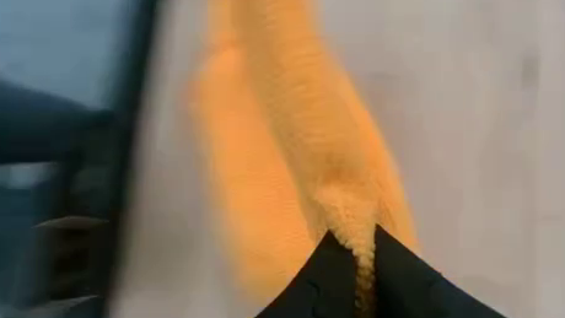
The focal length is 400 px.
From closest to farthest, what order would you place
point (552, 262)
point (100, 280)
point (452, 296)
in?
point (452, 296)
point (552, 262)
point (100, 280)

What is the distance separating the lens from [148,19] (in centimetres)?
27.8

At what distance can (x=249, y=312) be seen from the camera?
0.746 ft

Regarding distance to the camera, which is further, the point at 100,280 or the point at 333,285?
the point at 100,280

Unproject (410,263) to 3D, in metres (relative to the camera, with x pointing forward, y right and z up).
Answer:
(0.076, 0.025, -0.021)

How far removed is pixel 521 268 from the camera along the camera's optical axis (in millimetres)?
203

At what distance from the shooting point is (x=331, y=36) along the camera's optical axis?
25.3 centimetres

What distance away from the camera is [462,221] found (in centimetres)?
21.4

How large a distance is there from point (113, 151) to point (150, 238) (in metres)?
0.059

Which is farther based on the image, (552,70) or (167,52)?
(167,52)

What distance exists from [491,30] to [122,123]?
0.779 ft

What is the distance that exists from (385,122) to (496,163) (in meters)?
0.069

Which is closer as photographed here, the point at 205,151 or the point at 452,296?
the point at 452,296

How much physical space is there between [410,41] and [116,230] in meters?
0.212

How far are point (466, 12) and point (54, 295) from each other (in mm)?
279

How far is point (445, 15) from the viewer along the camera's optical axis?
24.1 centimetres

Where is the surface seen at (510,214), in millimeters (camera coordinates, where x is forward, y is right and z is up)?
(210, 128, -31)

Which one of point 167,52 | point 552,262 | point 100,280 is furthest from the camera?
point 167,52

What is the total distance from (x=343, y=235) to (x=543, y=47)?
21.4 centimetres

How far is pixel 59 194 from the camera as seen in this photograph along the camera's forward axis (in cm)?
22.6

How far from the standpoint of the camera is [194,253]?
0.242 meters

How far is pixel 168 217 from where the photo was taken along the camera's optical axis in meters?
0.250

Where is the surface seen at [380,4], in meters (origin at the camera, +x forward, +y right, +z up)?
(0.251, 0.062, 0.098)
